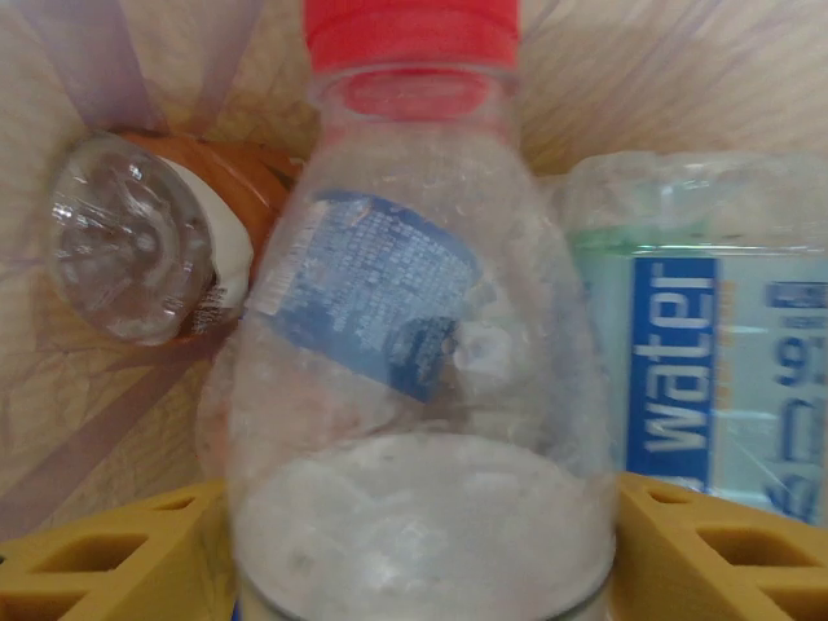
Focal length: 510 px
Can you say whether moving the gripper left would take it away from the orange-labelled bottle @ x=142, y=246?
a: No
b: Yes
a
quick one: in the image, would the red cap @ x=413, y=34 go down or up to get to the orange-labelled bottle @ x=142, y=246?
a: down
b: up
a
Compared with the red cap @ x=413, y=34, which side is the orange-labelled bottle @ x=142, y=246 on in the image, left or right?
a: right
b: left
b
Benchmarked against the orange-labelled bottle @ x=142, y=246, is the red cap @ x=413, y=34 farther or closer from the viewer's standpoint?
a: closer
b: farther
a
